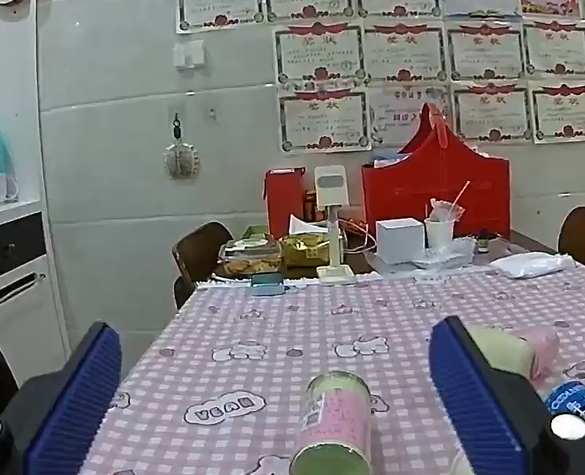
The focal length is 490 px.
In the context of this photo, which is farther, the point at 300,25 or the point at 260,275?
the point at 300,25

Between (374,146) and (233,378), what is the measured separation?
3.390 feet

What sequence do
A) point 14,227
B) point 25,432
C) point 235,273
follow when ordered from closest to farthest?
point 25,432 → point 235,273 → point 14,227

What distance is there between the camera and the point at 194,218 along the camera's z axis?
1.557 metres

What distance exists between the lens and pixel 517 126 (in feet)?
4.754

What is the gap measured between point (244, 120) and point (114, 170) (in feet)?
1.505

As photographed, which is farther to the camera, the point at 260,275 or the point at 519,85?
the point at 519,85

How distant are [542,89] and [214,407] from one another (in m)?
1.426

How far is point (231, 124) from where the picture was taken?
4.905 ft

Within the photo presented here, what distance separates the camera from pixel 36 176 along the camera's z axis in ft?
5.023

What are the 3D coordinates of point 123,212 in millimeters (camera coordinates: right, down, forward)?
(-555, -77, 1567)

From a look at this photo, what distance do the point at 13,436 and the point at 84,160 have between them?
1626 millimetres

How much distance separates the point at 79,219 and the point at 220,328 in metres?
1.007

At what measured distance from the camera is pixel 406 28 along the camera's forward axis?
4.623 ft

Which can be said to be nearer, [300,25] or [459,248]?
[459,248]

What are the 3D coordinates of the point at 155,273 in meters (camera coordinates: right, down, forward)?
(-0.452, 0.124, 1.601)

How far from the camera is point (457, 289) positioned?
35.35 inches

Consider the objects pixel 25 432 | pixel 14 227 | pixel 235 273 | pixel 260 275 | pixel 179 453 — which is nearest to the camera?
pixel 25 432

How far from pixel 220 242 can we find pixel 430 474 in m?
0.961

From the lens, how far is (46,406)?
83 millimetres

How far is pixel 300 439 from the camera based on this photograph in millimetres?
397

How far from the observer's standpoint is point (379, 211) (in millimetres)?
1340

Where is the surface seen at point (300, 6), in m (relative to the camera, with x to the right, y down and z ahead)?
(0.028, -0.712, 1.411)
